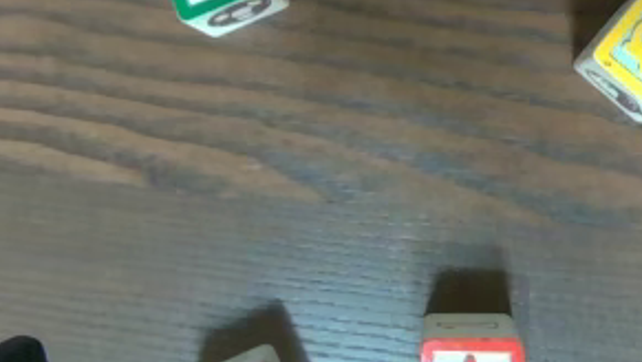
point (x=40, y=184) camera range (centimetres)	25.9
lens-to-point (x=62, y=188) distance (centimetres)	25.7
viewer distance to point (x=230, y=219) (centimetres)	24.9
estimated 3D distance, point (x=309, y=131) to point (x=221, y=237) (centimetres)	4.7
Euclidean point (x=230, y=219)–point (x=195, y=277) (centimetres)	2.3
